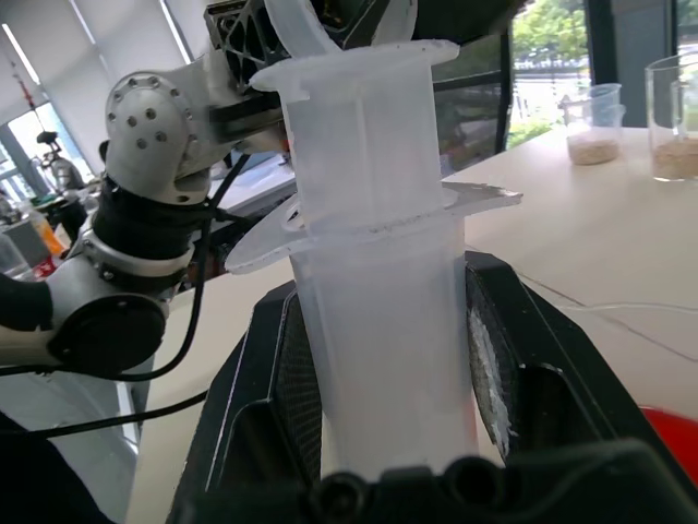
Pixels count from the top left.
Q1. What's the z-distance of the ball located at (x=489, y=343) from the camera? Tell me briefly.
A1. I can't tell, because I don't see any ball.

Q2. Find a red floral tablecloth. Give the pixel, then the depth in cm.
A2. I don't see the red floral tablecloth anywhere in the frame.

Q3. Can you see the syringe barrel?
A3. Yes.

